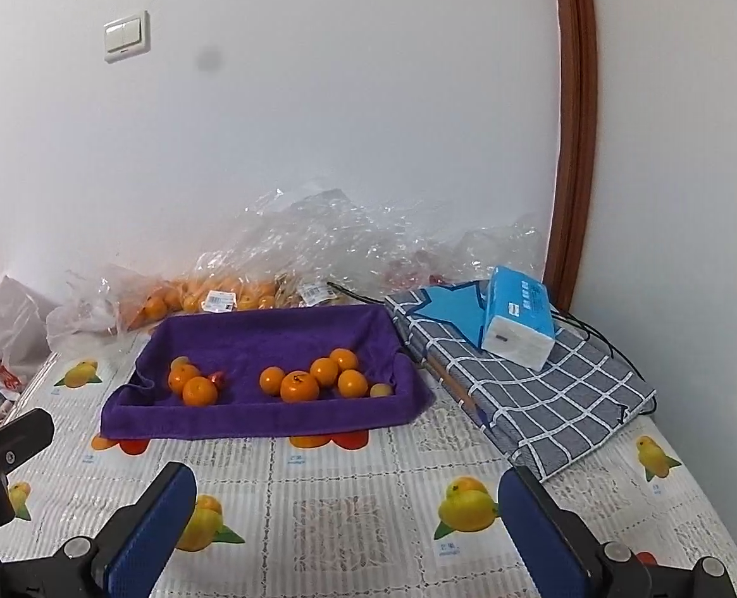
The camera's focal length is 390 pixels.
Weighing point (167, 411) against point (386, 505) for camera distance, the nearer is point (386, 505).
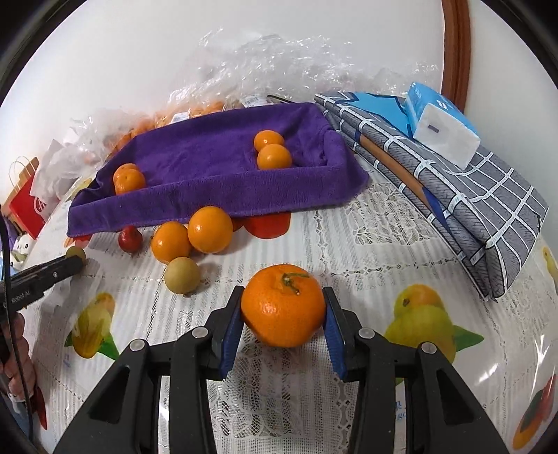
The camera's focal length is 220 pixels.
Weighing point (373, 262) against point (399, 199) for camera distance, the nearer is point (373, 262).
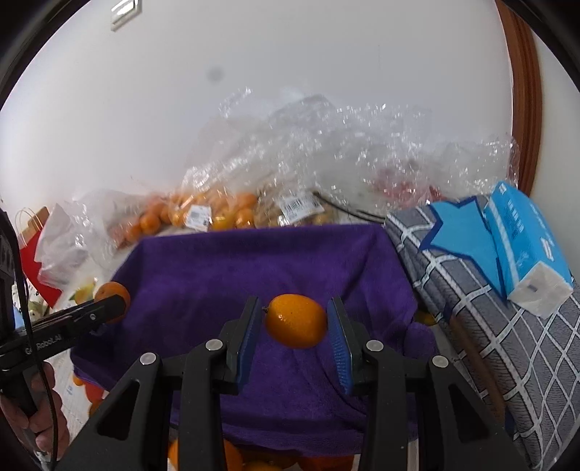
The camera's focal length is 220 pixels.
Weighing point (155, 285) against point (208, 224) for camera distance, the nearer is point (155, 285).
